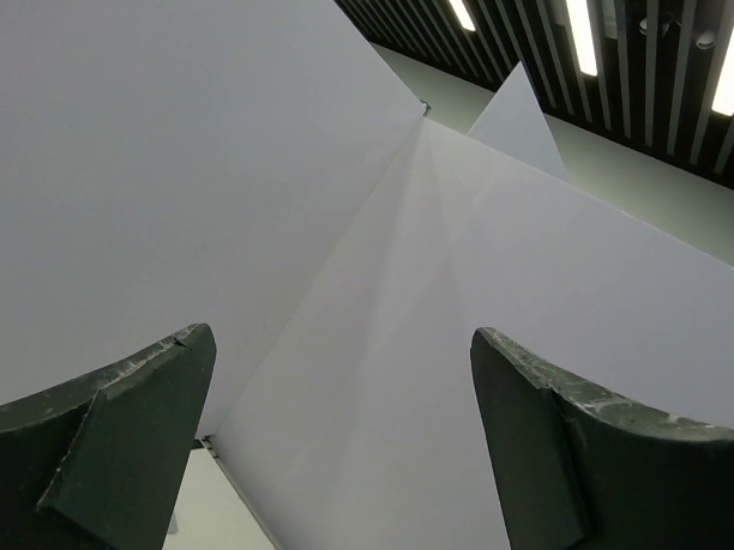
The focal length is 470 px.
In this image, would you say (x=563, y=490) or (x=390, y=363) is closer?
(x=563, y=490)

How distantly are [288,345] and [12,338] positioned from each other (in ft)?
1.878

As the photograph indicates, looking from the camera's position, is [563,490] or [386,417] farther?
[386,417]

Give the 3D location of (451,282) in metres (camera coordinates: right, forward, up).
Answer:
(0.171, 0.961, -0.015)

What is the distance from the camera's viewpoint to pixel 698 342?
0.737 metres

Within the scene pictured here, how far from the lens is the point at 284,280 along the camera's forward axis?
1077 mm

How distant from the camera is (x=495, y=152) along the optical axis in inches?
38.08

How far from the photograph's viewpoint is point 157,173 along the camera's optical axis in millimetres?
731

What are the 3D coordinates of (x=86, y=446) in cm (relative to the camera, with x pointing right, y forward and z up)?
(-5.0, 8.1, -3.0)

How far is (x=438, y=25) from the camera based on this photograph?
3882mm

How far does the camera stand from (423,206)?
102.7 centimetres

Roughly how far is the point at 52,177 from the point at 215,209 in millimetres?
264

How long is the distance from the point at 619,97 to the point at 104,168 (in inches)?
141.77

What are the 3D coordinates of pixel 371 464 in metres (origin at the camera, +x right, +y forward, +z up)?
(0.009, 0.977, -0.397)

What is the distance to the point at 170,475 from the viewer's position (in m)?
0.116

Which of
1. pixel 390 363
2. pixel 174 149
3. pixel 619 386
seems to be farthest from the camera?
pixel 390 363

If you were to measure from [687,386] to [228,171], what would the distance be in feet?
2.707

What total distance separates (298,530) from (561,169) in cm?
153.7

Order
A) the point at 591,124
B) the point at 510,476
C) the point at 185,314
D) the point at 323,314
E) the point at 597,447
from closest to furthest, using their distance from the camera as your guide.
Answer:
the point at 597,447 < the point at 510,476 < the point at 185,314 < the point at 323,314 < the point at 591,124

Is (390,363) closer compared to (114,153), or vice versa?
(114,153)

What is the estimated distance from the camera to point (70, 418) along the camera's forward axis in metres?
0.077

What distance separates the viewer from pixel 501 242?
36.35 inches

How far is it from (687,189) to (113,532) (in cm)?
404.0
